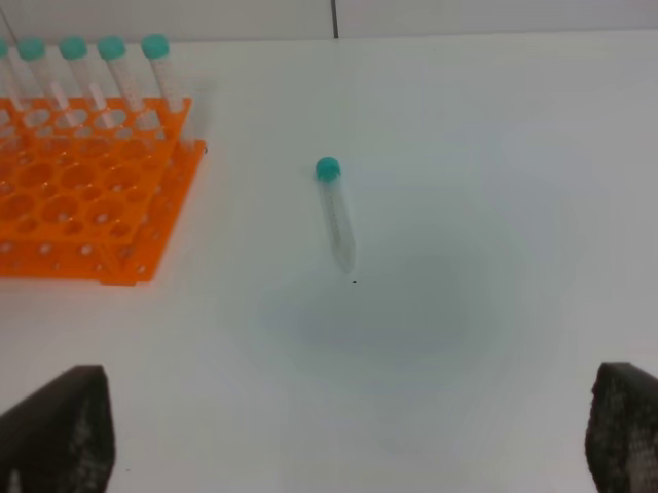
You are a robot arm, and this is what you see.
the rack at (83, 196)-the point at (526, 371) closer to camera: the point at (526, 371)
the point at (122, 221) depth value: 19 inches
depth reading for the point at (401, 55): 27 inches
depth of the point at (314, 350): 17 inches
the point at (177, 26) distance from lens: 28 inches
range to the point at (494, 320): 18 inches
